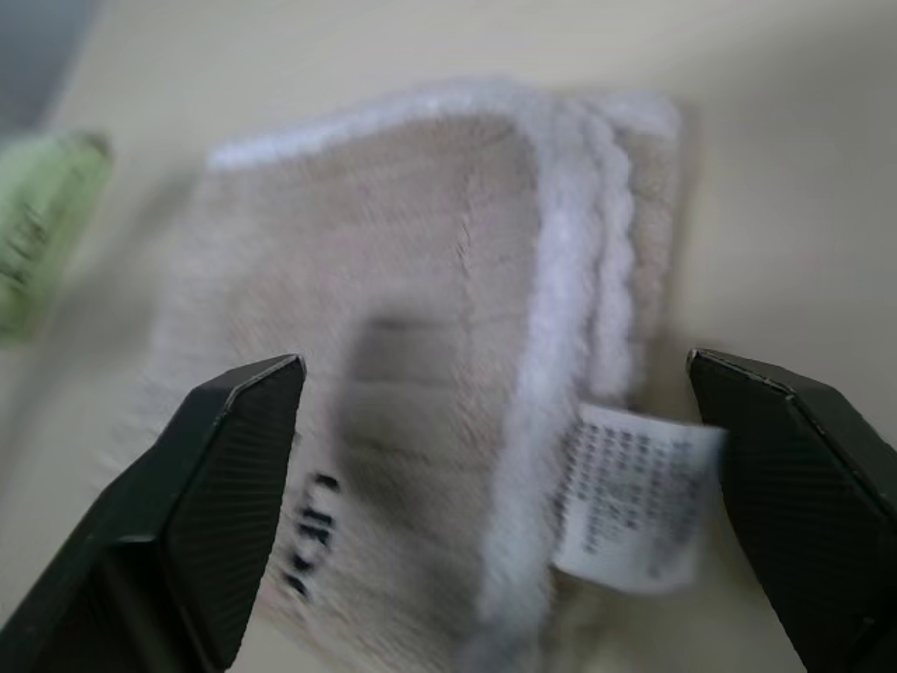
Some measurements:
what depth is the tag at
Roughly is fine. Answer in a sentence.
I'd say 3 inches.

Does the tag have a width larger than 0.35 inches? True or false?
true

